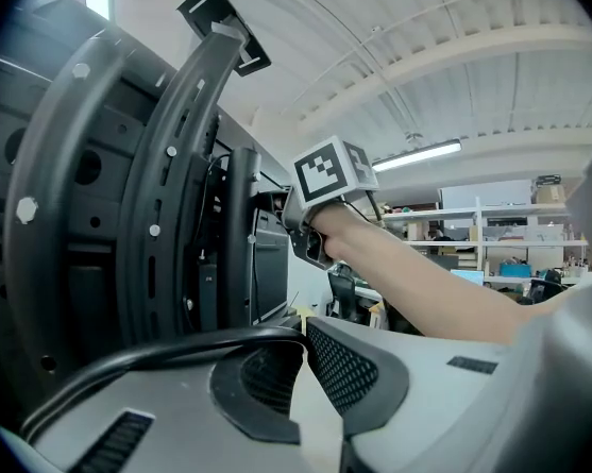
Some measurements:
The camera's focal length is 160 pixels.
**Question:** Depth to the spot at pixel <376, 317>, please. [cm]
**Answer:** 138

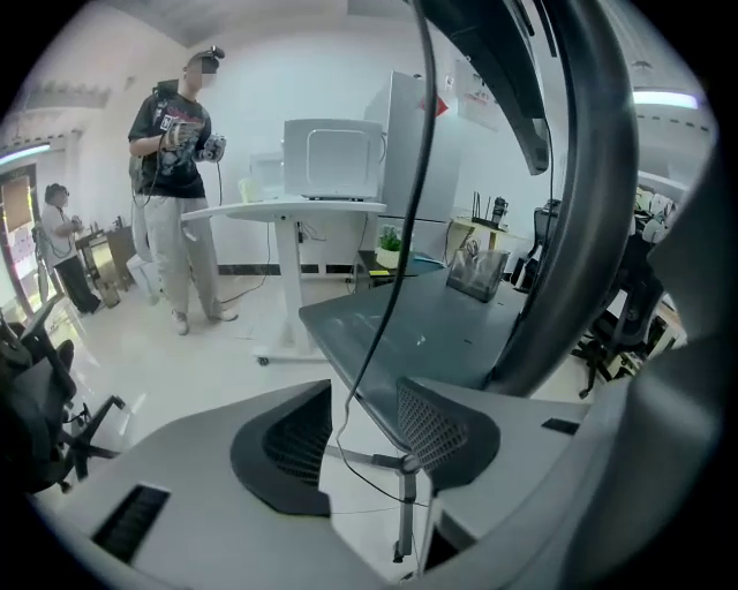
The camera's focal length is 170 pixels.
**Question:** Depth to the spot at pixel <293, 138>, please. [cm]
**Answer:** 39

